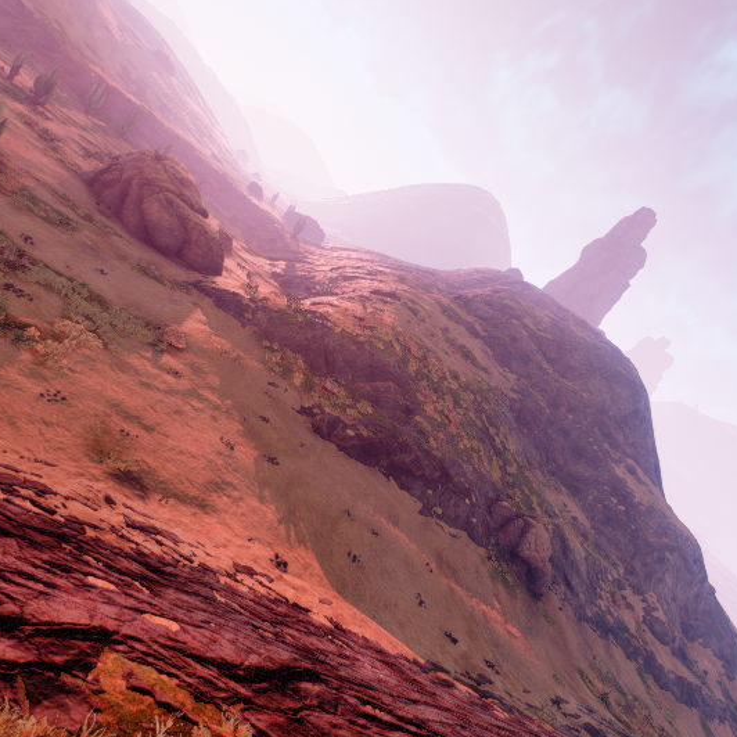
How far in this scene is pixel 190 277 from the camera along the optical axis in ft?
89.0

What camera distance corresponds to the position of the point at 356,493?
2182 cm

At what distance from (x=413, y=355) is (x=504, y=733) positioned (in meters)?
26.8

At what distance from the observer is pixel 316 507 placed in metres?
18.0

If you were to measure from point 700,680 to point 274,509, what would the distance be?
4201 cm

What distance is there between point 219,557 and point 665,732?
30003 mm

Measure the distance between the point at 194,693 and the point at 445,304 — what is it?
50.4 m

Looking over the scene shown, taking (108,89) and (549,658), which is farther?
(108,89)

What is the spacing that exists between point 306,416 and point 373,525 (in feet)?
21.6

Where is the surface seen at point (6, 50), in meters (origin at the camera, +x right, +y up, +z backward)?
(-39.72, 34.89, -45.85)

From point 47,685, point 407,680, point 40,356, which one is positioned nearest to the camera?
point 47,685

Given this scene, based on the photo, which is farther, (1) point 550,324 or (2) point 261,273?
(1) point 550,324

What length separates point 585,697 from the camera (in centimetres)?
2233

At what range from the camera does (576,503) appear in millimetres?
42304

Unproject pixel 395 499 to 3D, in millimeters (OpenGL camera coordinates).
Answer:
(1435, -7012, -24307)

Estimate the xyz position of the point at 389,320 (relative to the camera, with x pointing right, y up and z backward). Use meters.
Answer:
(1.78, 4.07, -37.15)

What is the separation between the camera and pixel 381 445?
25998mm

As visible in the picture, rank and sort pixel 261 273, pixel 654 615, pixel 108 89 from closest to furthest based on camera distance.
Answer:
pixel 654 615, pixel 261 273, pixel 108 89

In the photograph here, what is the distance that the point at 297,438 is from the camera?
2145cm

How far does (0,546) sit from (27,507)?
238cm

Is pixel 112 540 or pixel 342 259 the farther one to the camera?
pixel 342 259

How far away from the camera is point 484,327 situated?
5330 centimetres

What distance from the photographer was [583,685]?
78.6ft
